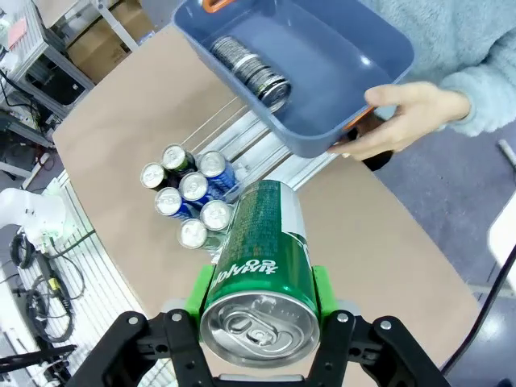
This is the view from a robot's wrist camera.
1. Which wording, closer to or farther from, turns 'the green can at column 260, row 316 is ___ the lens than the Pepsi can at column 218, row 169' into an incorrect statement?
farther from
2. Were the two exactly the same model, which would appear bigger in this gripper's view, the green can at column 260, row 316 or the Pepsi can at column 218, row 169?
the green can
